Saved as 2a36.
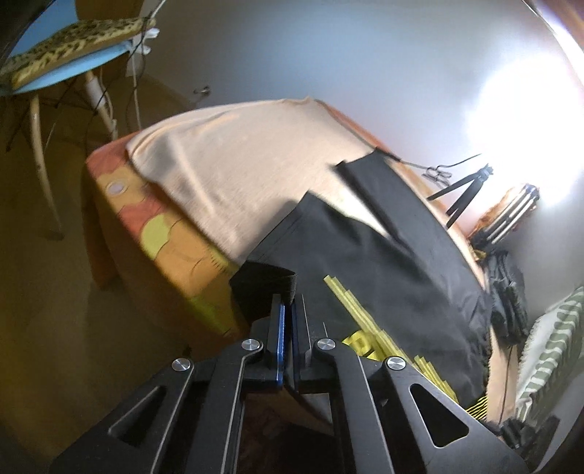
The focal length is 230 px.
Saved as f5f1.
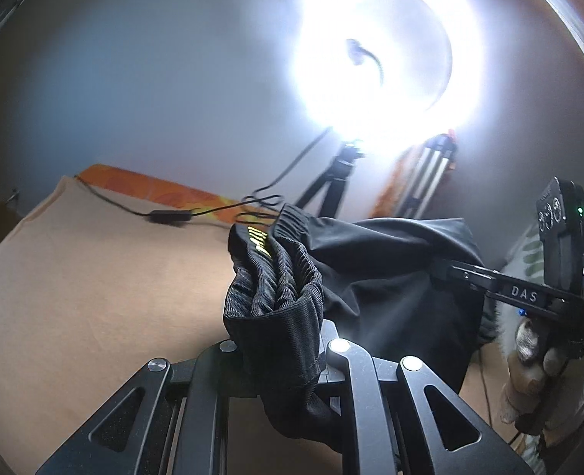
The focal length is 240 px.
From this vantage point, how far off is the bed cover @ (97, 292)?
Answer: 0.192 meters
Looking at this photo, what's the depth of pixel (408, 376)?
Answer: 0.061 meters
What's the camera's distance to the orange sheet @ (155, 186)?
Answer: 0.388 meters
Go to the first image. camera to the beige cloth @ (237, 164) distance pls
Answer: 0.235 meters
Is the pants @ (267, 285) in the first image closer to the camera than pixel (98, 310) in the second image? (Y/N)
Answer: Y
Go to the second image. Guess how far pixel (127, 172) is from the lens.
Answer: 0.387 meters
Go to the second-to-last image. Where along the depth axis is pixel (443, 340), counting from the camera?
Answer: 0.222 meters
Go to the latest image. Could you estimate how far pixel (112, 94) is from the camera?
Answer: 0.294 meters
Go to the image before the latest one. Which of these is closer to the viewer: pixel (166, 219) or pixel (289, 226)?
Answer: pixel (166, 219)
